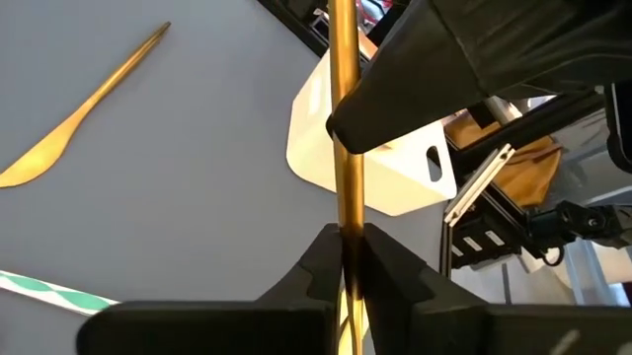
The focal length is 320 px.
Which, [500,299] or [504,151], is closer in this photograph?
[504,151]

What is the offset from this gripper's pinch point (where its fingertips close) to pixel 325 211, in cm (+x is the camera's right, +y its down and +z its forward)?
(-0.3, 1.4, 23.7)

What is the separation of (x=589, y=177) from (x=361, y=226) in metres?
3.091

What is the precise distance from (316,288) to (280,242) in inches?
9.35

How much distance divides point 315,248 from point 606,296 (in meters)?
3.098

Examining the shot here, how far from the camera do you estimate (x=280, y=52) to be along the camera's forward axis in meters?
0.426

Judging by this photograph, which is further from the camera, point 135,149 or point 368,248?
point 135,149

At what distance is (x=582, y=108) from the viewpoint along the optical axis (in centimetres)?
41.0

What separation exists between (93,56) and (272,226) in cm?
21.0

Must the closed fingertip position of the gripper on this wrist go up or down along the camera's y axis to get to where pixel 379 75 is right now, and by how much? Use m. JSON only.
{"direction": "up", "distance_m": 0.044}

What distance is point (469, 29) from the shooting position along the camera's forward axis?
0.218 feet

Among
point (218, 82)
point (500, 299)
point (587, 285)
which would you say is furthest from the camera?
point (587, 285)

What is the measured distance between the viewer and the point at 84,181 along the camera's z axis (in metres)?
0.221

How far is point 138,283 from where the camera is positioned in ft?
0.700

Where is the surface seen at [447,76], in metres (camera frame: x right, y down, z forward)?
(0.029, -0.024, 0.072)

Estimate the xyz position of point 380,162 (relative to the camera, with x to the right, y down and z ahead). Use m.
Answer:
(0.061, -0.018, 0.317)

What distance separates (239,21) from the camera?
40.4 centimetres

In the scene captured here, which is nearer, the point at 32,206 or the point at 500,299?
the point at 32,206

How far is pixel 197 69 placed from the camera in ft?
1.075

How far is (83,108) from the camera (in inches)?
9.52

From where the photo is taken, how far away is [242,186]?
297 millimetres

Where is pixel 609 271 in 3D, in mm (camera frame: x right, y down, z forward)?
(2139, 670, 2325)

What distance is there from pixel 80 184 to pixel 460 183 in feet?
1.721

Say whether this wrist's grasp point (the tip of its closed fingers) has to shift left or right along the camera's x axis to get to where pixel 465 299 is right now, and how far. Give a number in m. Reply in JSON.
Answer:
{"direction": "right", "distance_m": 0.017}

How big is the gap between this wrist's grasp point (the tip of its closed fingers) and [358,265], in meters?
0.017

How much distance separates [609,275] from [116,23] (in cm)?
319.9

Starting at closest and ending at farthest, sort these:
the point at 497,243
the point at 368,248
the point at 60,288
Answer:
1. the point at 368,248
2. the point at 60,288
3. the point at 497,243
